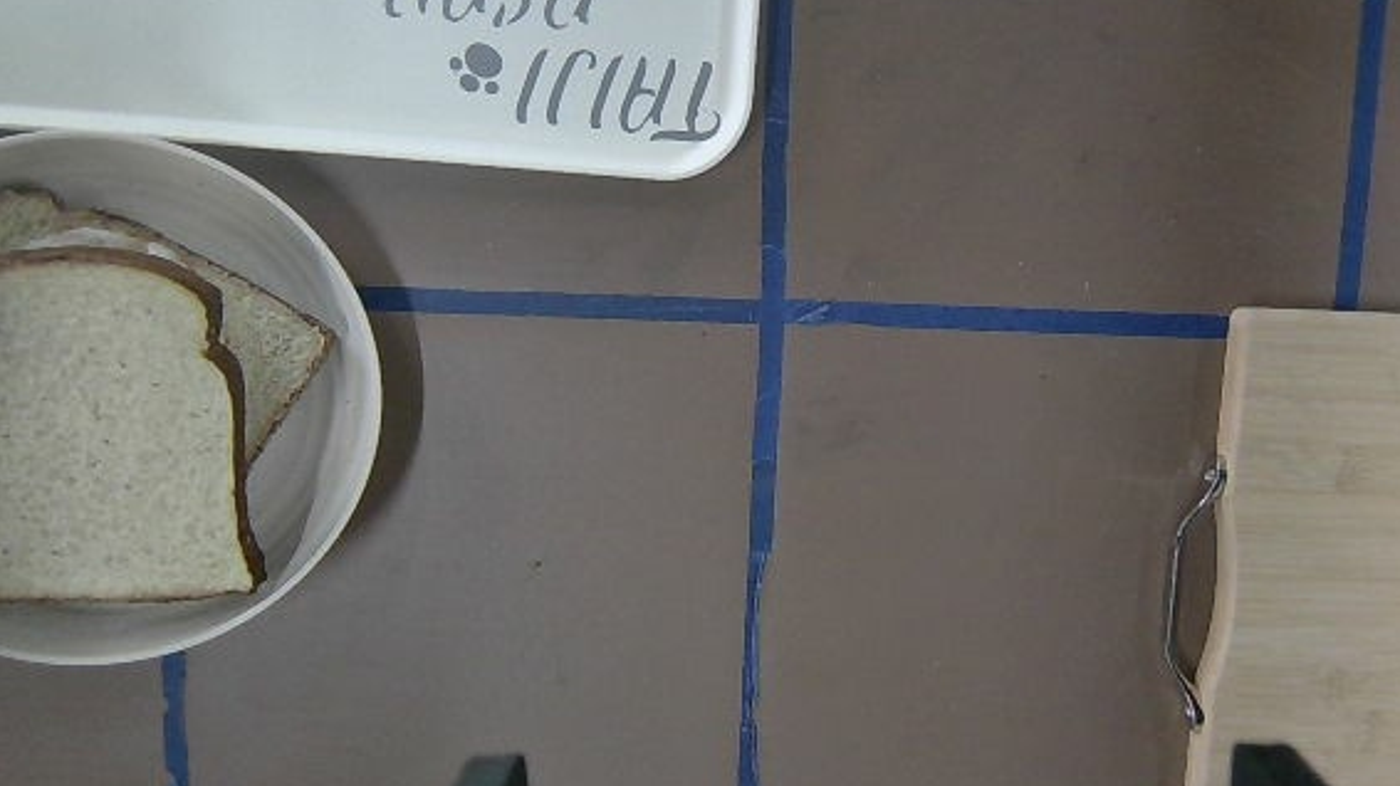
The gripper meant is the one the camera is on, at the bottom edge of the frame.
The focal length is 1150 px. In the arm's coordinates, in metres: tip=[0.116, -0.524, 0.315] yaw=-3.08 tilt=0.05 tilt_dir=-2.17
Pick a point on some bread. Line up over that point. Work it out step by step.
Bread: pixel (119, 470)
Going straight down, the gripper lands at: (795, 444)
Offset right in the image ≈ -0.266 m
Offset up in the image ≈ -0.001 m
Image right, in the arm's axes = (cos(yaw), sin(yaw)) = (cos(-3.08), sin(-3.08)) = (-0.998, -0.062)
Image up, in the arm's axes = (-sin(yaw), cos(yaw)) = (0.062, -0.998)
Move = offset right × image right + offset up × image up = -0.266 × (-0.998, -0.062) + (-0.001) × (0.062, -0.998) = (0.265, 0.017) m
New position = tip + move = (0.116, -0.524) + (0.265, 0.017) = (0.381, -0.507) m
Length of the move = √(0.265² + 0.017²) = 0.266 m
Lined up before the move (within 0.02 m)? 0.266 ≥ 0.02, so no
